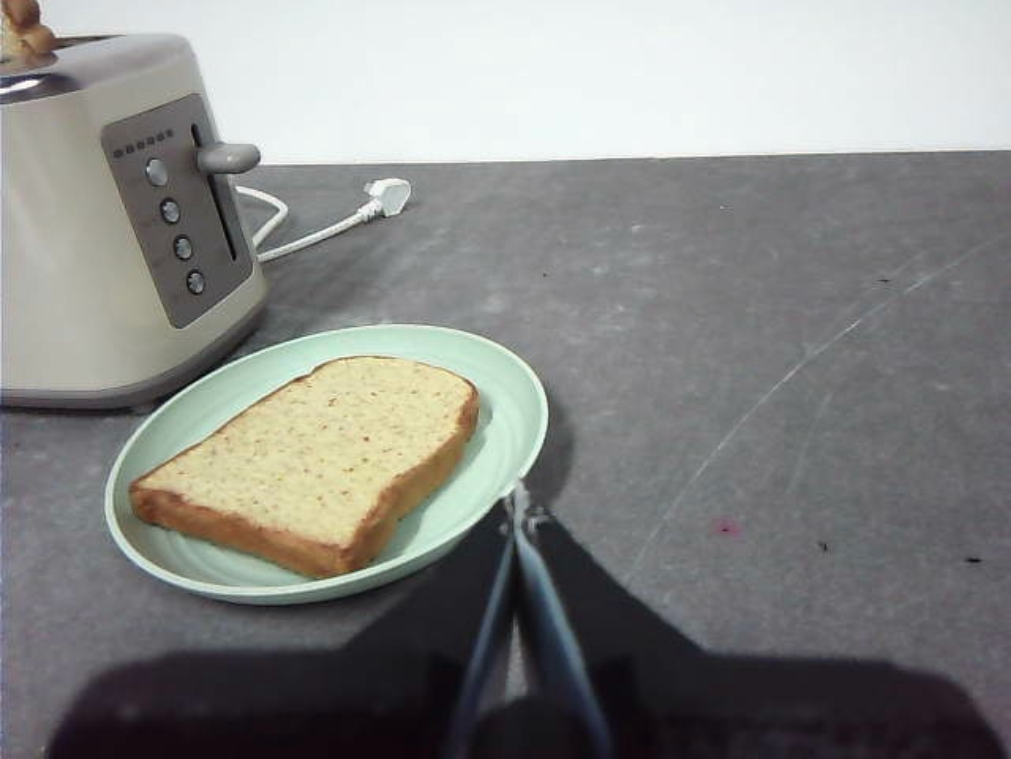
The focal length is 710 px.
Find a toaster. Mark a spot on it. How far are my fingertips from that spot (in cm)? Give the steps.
Where the fingertips would meet: pixel (517, 514), depth ≈ 13.4 cm
Toaster: pixel (135, 283), depth ≈ 36.5 cm
Forward = object depth - fingertip depth = 36.5 - 13.4 = 23.1 cm
Right of the fingertips ≈ -19.5 cm
Down from the fingertips ≈ -7.4 cm
Total distance = √(forward² + right² + down²) = √(23.1² + (-19.5)² + (-7.4)²) = 31.1 cm
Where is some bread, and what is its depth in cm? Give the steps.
Pixel: (304, 483)
Edges: (218, 543), (468, 382)
Size in the image = √((468 - 218)² + (543 - 382)²) = 297 px
Real size ≈ 13.4 cm
Distance from the camera = focal length · real size / size in the image = 710 · 13.4 / 297 = 32.0 cm
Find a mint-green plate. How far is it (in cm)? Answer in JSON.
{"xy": [499, 454], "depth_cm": 34.0}
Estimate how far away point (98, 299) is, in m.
0.36
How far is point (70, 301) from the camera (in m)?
0.35
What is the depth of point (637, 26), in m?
0.67
